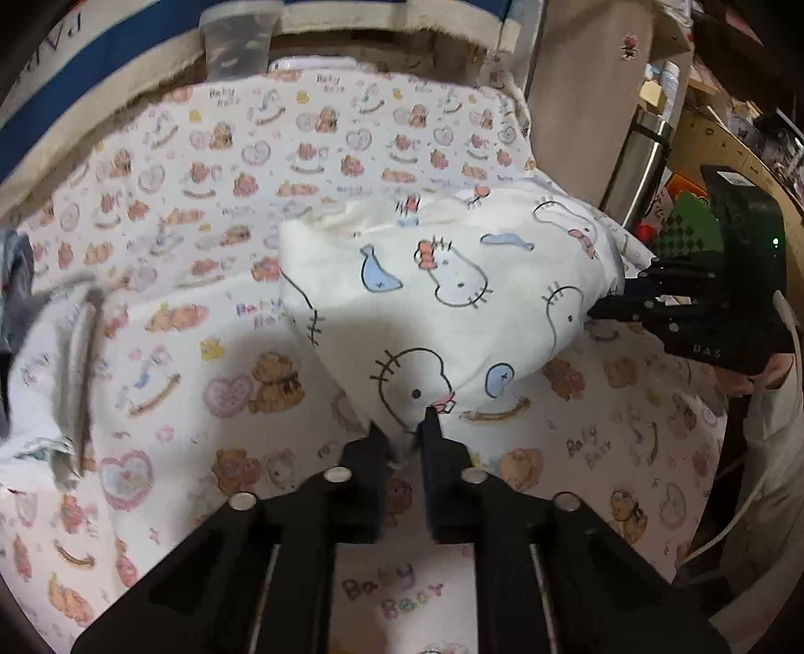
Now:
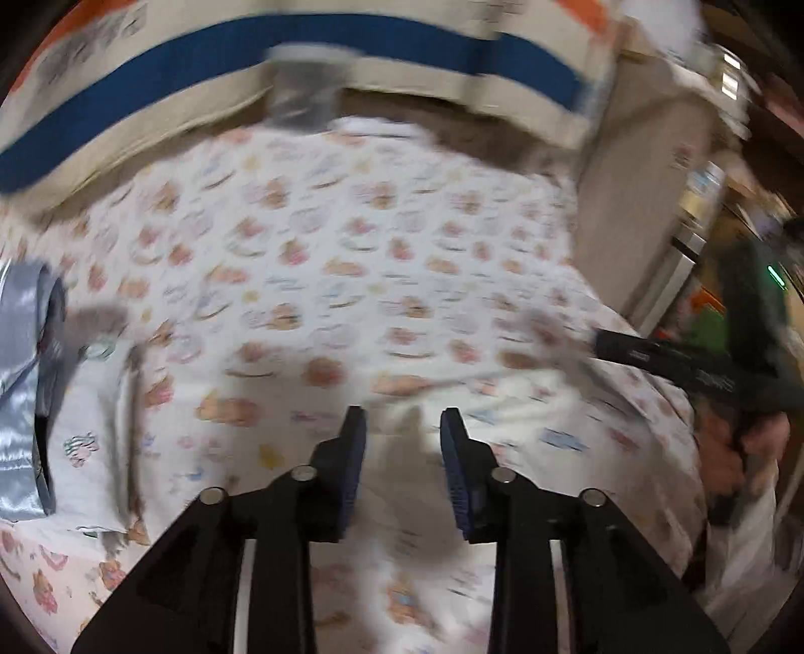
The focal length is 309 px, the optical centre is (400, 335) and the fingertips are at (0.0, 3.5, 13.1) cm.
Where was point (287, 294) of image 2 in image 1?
[239, 218]
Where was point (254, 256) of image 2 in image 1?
[205, 196]
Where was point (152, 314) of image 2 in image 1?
[116, 270]
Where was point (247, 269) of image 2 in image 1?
[200, 208]
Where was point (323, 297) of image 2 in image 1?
[275, 214]
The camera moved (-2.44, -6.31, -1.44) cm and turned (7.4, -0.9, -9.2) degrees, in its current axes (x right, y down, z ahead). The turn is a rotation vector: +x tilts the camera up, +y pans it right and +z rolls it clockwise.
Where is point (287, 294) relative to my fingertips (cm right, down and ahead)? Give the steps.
Same point in image 1: (239, 218)
Lens distortion: too large to triangulate
Depth by eye: about 28.8 cm
Right of the camera: about -11.1 cm
Down from the camera: about -4.1 cm
From the fingertips = (right, down, depth) - fingertips = (-11.1, -4.1, 28.8) - (0.0, 3.5, 13.1) = (-11.1, -7.6, 15.7) cm
Between the fingers? no
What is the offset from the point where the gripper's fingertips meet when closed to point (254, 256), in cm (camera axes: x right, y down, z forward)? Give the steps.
Same point in image 1: (205, 196)
Lens distortion: too large to triangulate
Depth by eye: about 30.6 cm
Right of the camera: about -16.2 cm
Down from the camera: about -8.8 cm
From the fingertips = (right, down, depth) - fingertips = (-16.2, -8.8, 30.6) - (0.0, 3.5, 13.1) = (-16.2, -12.3, 17.5) cm
Between the fingers? no
